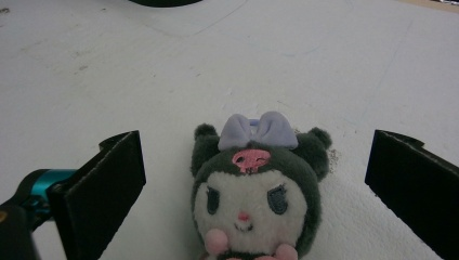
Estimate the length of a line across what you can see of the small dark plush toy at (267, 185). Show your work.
Real size ≈ 5.8 cm
Opposite edges: (194, 185), (317, 185)
Apparent size = 317 - 194 = 123 px
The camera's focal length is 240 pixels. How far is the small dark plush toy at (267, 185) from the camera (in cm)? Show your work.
Depth = focal length · real size / apparent size = 240 · 5.8 / 123 = 11.3 cm
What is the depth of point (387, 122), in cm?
18.6
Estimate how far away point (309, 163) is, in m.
0.126
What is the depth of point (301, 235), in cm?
9.5
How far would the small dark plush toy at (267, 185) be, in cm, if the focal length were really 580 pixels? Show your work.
Depth = focal length · real size / apparent size = 580 · 5.8 / 123 = 27.3 cm
